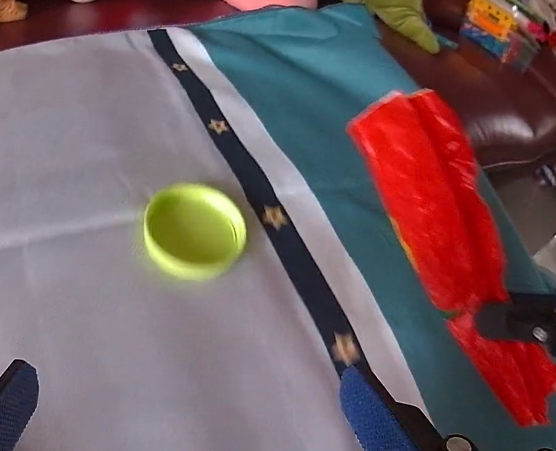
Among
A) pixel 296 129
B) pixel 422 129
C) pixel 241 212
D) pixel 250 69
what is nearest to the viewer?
pixel 422 129

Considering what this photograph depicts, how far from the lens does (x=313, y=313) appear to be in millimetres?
201

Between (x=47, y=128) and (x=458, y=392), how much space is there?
1.062 ft

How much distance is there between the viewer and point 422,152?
161mm

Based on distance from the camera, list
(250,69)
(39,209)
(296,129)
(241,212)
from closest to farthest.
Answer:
(39,209) → (241,212) → (296,129) → (250,69)

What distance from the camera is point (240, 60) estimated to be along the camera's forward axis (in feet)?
1.128

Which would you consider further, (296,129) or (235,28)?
(235,28)

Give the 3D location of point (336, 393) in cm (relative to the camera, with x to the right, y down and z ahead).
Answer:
(3.3, 8.3, 17.8)

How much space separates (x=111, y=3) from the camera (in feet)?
1.537

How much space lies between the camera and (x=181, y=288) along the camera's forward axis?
0.603 feet

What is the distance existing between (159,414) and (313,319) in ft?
0.310

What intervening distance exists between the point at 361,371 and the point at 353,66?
1.136ft

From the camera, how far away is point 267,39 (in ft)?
1.278

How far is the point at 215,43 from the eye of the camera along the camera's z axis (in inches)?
13.85

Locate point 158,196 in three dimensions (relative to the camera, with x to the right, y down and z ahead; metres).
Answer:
(-0.065, -0.017, 0.203)

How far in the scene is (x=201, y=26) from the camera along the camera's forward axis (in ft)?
1.234

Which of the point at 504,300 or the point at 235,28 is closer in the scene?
the point at 504,300

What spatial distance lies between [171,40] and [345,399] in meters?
0.355

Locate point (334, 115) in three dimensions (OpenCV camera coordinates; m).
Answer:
(0.054, -0.098, 0.330)

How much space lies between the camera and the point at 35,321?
14.6 cm

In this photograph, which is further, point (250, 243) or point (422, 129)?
point (250, 243)

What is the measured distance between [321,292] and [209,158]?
11.4 cm

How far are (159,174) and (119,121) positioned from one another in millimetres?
60
